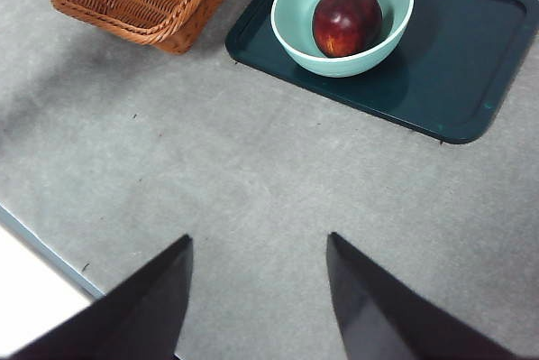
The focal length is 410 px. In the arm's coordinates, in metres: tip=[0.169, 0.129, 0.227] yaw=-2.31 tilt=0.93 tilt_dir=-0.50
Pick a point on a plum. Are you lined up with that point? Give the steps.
Plum: pixel (347, 20)
Going straight down, the gripper lands at: (345, 328)
Error right in the picture ≈ 0.033 m
Error up in the picture ≈ 0.232 m
Picture right, in the arm's axes = (cos(yaw), sin(yaw)) = (cos(-2.31), sin(-2.31)) = (-0.674, -0.739)
Picture up, in the arm's axes = (-sin(yaw), cos(yaw)) = (0.739, -0.674)
Move = error right * picture right + error up * picture up = 0.033 * (-0.674, -0.739) + 0.232 * (0.739, -0.674) = (0.149, -0.181) m
Goal = tip + move = (0.169, 0.129) + (0.149, -0.181) = (0.318, -0.052) m
Distance to move = sqrt(0.149^2 + (-0.181)^2) = 0.234 m
Lined up (within 0.02 m)? 0.234 >= 0.02, so no
